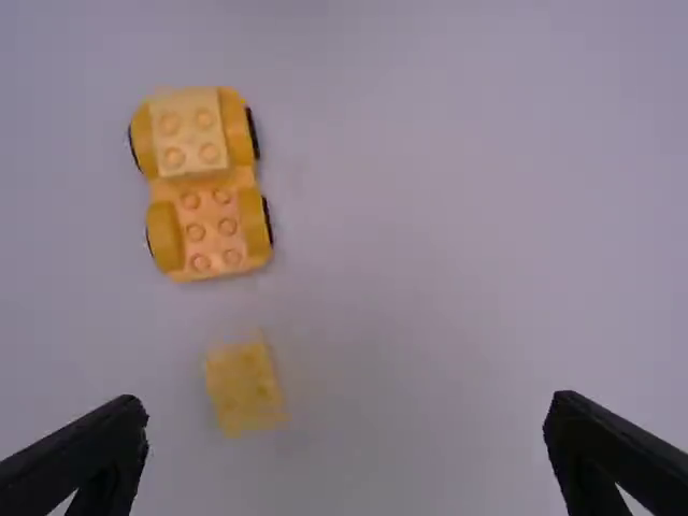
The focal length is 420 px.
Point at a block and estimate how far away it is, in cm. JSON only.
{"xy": [242, 386], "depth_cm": 20.8}
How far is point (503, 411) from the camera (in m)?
0.246
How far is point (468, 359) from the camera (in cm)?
24.5
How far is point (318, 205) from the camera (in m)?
0.239
